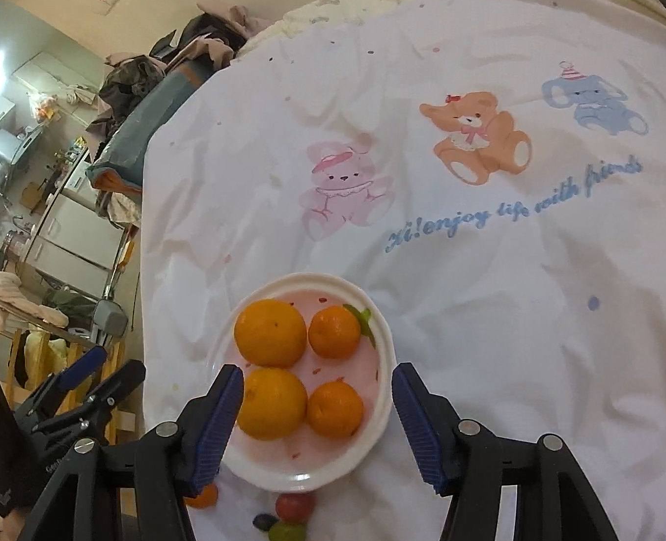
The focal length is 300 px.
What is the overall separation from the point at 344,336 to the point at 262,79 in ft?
1.923

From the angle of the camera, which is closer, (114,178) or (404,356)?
(404,356)

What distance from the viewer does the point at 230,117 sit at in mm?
539

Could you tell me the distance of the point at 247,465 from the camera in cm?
21.5

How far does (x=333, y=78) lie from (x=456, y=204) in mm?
346

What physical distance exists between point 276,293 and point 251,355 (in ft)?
0.239

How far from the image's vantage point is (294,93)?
17.97 inches

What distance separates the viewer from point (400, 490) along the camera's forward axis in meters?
0.170

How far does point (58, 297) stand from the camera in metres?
1.543

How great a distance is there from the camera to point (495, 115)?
25.7cm

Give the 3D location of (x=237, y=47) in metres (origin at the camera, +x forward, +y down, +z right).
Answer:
(0.877, -0.853, -0.340)

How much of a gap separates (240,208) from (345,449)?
0.323m

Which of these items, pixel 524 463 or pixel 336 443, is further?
pixel 336 443

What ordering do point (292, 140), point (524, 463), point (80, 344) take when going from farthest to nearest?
point (80, 344) > point (292, 140) > point (524, 463)

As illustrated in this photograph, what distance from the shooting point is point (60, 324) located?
0.946 metres

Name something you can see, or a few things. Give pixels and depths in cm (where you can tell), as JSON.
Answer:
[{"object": "mandarin", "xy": [202, 496]}, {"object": "white plate", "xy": [378, 338], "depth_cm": 22.7}, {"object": "sheet", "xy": [501, 310], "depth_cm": 19.2}]

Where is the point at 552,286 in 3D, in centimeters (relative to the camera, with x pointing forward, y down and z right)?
(17.9, 0.8, 16.0)

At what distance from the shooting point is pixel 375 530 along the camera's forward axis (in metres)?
0.158
